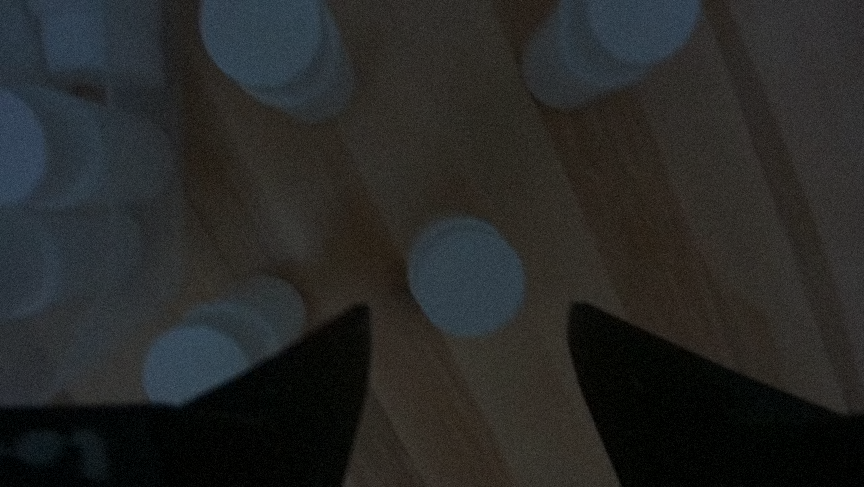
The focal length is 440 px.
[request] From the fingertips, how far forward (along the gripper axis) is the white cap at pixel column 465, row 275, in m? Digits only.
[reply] 0.034
